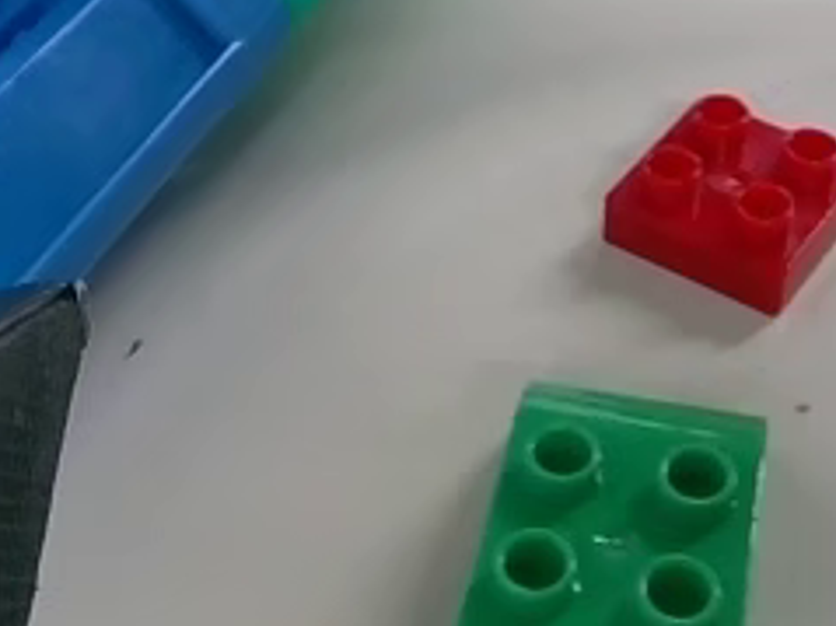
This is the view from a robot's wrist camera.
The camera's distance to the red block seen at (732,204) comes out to 21.3 centimeters.
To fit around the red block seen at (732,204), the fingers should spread 3.2 centimeters.
